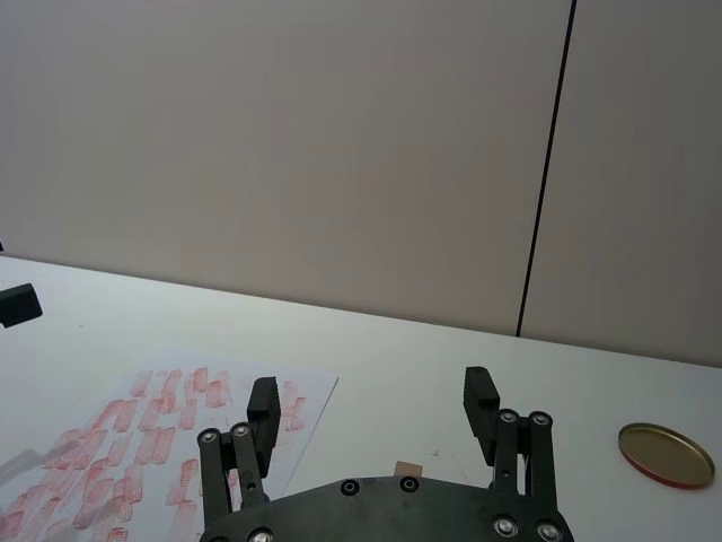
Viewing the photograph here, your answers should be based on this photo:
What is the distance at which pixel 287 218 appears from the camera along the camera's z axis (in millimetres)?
567

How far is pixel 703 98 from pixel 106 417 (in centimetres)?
61.0

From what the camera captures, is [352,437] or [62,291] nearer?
[352,437]

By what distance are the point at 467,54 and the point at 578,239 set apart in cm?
22.6

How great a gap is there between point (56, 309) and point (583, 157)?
2.112 feet

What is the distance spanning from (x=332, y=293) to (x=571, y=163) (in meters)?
0.32

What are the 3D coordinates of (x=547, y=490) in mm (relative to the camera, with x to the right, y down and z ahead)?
(50, 58, 117)

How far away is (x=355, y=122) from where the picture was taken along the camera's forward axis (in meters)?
0.49

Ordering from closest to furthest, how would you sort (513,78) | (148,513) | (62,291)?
(148,513) < (513,78) < (62,291)

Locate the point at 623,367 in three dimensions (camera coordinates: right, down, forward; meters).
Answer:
(0.284, 0.103, 0.475)

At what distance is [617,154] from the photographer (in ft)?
1.43

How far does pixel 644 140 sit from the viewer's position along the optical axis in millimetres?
425

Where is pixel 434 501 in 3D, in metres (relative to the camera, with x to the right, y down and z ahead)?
(0.017, 0.050, 0.097)

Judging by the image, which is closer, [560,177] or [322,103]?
[560,177]

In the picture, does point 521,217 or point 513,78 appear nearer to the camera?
point 513,78

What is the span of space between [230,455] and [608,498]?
0.32m

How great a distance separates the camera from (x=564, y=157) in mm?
451

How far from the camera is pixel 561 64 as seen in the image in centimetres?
42.1

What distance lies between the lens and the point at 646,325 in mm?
494

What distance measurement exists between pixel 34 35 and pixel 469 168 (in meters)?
0.57

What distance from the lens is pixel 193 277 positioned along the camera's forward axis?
642mm

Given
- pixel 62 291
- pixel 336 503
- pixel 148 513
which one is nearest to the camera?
pixel 336 503

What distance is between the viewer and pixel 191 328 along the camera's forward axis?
1.750 ft
